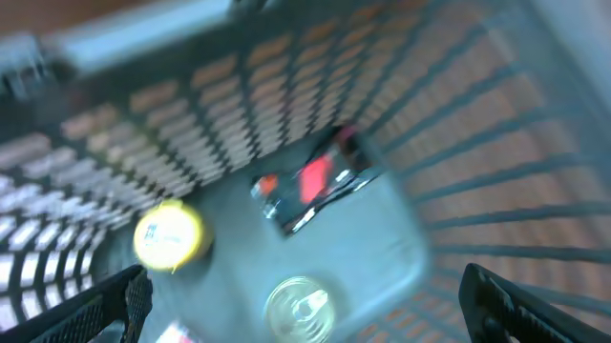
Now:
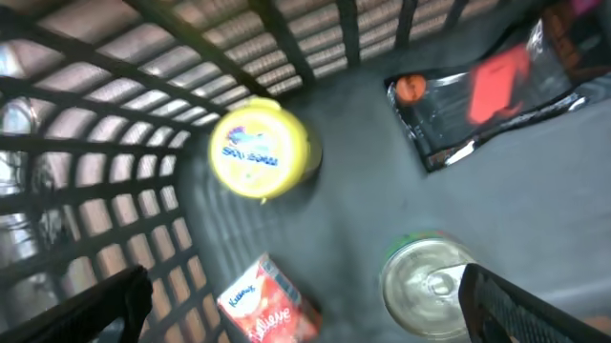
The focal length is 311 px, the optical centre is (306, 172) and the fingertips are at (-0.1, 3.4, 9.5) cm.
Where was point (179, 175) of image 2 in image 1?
[97, 266]
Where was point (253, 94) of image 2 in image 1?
[160, 198]
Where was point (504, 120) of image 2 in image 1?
[322, 198]
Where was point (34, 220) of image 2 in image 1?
out of view
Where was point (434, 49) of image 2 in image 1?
[278, 159]
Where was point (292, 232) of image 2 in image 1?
[198, 297]
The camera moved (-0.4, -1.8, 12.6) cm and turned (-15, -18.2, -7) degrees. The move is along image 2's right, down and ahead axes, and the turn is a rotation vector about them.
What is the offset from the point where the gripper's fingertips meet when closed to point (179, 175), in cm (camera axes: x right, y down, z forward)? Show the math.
Match in image 1: (97, 266)
Lens distortion: too large to triangulate
Depth by eye ≈ 27.0 cm
Right of the camera = (x - centre x) × depth / focal length = (179 - 306) × 27.0 / 311 = -11.0 cm
Down from the camera = (y - centre y) × depth / focal length = (175 - 172) × 27.0 / 311 = 0.3 cm
From the fingertips = (right, down, depth) - fingertips = (-11.0, 0.3, 27.0) - (-0.1, 3.4, 9.5) = (-10.9, -3.1, 17.5) cm
Would the fingertips close on that exact spot? no
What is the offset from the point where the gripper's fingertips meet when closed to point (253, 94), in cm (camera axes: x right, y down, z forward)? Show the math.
Match in image 1: (160, 198)
Lens distortion: small, but the point shifts too little to triangulate reliably
Depth by eye ≈ 23.1 cm
Right of the camera = (x - centre x) × depth / focal length = (253 - 306) × 23.1 / 311 = -3.9 cm
Down from the camera = (y - centre y) × depth / focal length = (94 - 172) × 23.1 / 311 = -5.8 cm
From the fingertips = (right, down, depth) - fingertips = (-3.9, -5.8, 23.1) - (-0.1, 3.4, 9.5) = (-3.8, -9.2, 13.6) cm
Would the fingertips close on that exact spot? no
